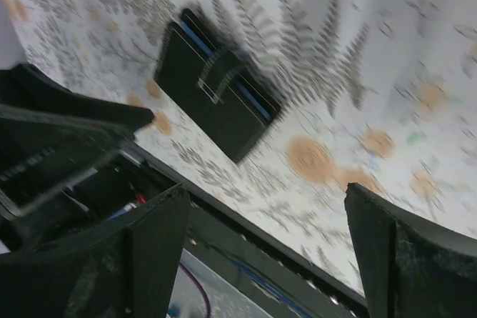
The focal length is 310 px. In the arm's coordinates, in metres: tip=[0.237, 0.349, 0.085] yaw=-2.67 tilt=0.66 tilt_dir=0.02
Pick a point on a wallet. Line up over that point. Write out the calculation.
Wallet: at (204, 78)
Going straight down, the gripper lands at: (337, 121)
Gap right in the picture ≈ -0.093 m
Gap up in the picture ≈ 0.017 m
Picture right, in the arm's axes = (cos(yaw), sin(yaw)) = (cos(-2.67), sin(-2.67)) = (-0.891, -0.454)
Picture up, in the arm's axes = (-sin(yaw), cos(yaw)) = (0.454, -0.891)
Move = gap right · picture right + gap up · picture up = -0.093 · (-0.891, -0.454) + 0.017 · (0.454, -0.891) = (0.091, 0.027) m
New position = tip + move = (0.237, 0.349) + (0.091, 0.027) = (0.328, 0.376) m
Length of the move = √(0.091² + 0.027²) = 0.095 m
Lined up to begin with (within 0.02 m)? 0.095 ≥ 0.02, so no
